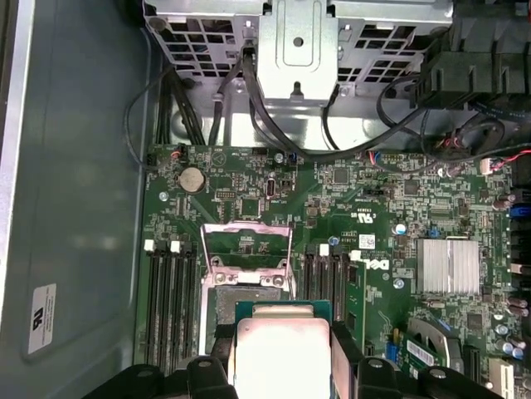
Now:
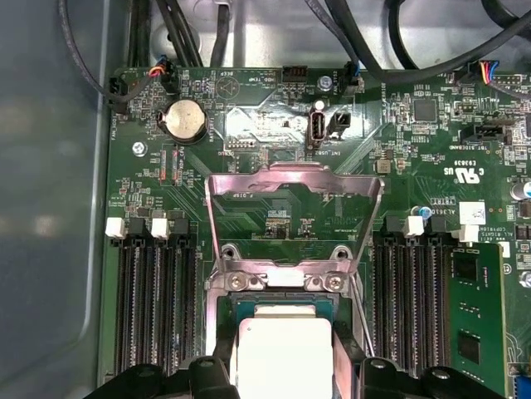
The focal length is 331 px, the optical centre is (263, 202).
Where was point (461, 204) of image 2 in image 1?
[360, 235]
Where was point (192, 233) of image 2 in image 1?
[194, 249]
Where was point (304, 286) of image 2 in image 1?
[260, 283]
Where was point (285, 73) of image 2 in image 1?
[254, 151]
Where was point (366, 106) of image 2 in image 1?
[304, 173]
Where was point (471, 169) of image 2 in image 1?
[368, 214]
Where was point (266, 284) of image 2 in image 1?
[237, 281]
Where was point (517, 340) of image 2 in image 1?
[389, 320]
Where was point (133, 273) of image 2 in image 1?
[158, 271]
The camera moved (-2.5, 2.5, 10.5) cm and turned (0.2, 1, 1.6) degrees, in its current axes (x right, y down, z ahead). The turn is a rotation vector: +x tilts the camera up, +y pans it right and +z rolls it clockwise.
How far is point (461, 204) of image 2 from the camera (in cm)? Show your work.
Same point in image 1: (360, 235)
Lens distortion: small
Without the rotation = (360, 235) rotated by (-0.2, -1, -1.6) degrees = (355, 233)
Shift in x = 355 - 461 = -106 px
Pixels from centre = 355 - 263 = 92 px
Depth = (focal length * move right - pixels from centre * move ahead) / shift = (331 * (-2.5) - 92 * 10.5) / (-106) = (-827.5 - 966) / (-106) = -1793.5 / (-106) = 16.9 cm
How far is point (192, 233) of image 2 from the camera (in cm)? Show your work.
Same point in image 1: (194, 249)
Lens distortion: small
Without the rotation = (194, 249) rotated by (-0.2, -1, -1.6) degrees = (189, 252)
Shift in y = 252 - 233 = 19 px
Pixels from centre = 252 - 202 = 50 px
Depth = (focal length * move down - pixels from centre * move ahead) / shift = (331 * 2.5 - 50 * 10.5) / 19 = (827.5 - 525) / 19 = 302.5 / 19 = 15.9 cm
